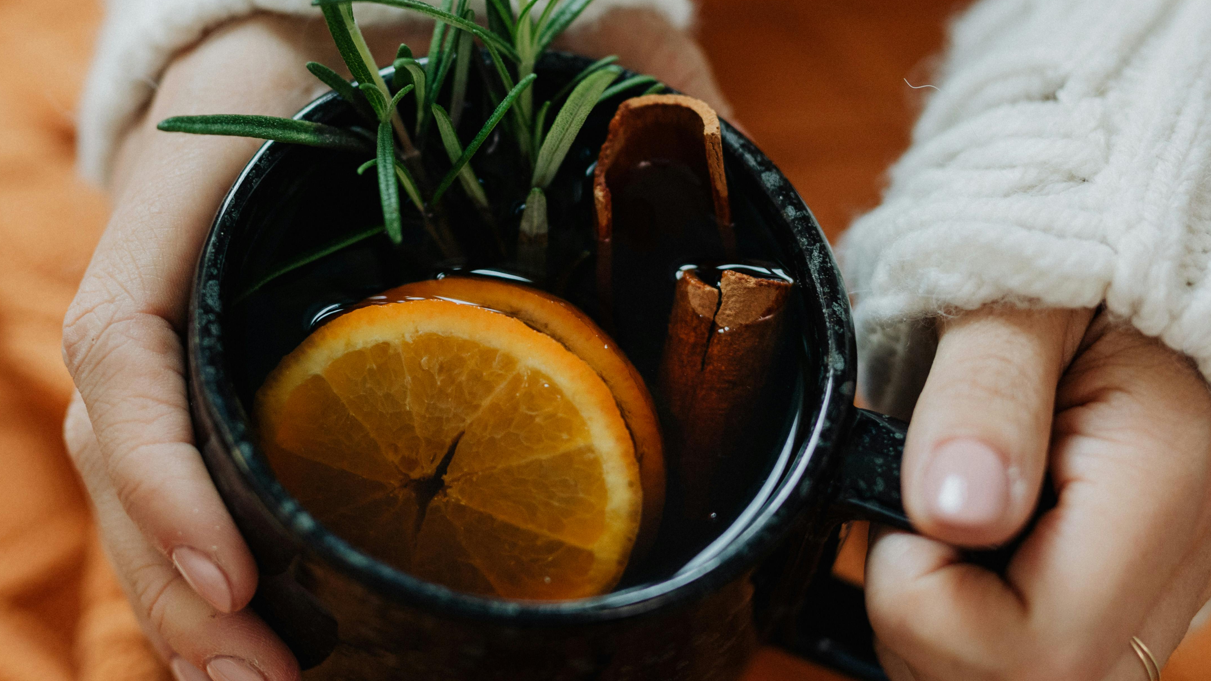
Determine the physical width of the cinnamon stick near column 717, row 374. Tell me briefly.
The cinnamon stick near column 717, row 374 measures 1.5 centimetres across.
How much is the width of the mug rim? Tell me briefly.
The width across the mug rim works out to 8.3 centimetres.
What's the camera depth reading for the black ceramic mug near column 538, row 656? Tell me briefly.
The black ceramic mug near column 538, row 656 sits 19.7 centimetres from the camera.
